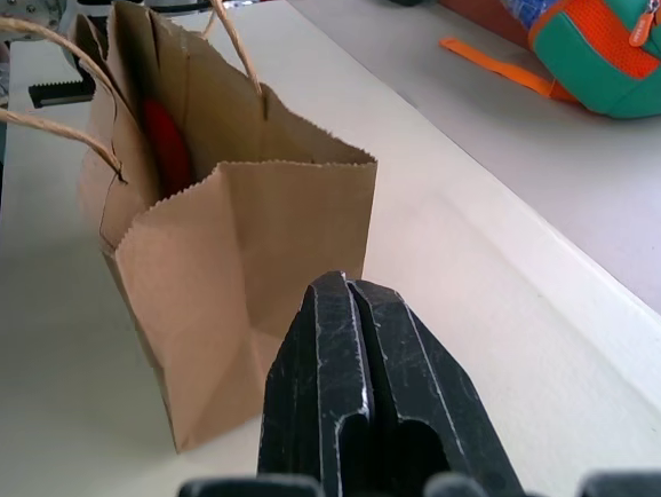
(1) Tell me how much more distant the spot at (647, 92) is than the spot at (475, 286). [inches]
Solution: about 4.6 in
(2) Tell me how much more distant the spot at (597, 292) is than the spot at (202, 423). [inches]
Solution: about 3.2 in
